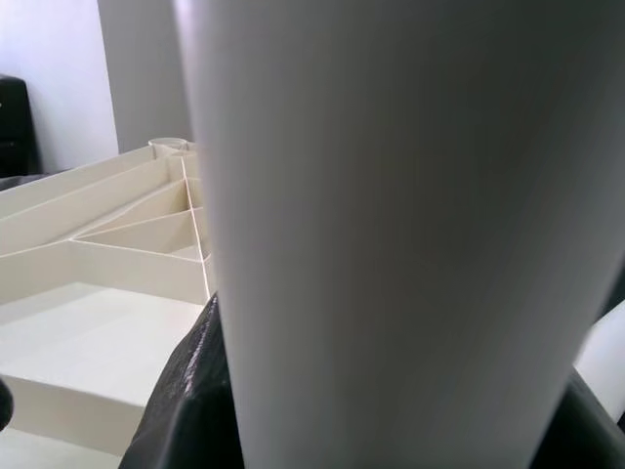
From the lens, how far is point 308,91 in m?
0.041

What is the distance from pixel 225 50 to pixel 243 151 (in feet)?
0.037

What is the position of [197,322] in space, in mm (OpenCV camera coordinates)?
(-20, 16, 69)

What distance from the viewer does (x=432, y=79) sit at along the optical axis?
3.8 cm

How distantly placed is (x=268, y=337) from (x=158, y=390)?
0.022 metres

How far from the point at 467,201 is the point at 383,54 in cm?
1.8

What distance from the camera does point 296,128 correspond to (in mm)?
42

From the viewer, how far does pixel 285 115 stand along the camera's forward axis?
0.042 metres

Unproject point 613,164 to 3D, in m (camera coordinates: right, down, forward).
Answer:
(0.033, -0.007, 0.043)

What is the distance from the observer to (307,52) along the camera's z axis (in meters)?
0.039

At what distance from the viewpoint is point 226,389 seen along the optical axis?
59mm

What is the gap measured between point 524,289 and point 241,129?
1.56 inches

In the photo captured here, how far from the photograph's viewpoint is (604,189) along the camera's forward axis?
4.4 cm

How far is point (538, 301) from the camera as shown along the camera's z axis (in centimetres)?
5.0

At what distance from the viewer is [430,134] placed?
0.040 meters

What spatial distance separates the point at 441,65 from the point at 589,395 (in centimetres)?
5.9

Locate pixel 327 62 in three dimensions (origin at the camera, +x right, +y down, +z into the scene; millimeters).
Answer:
(1, -17, 39)
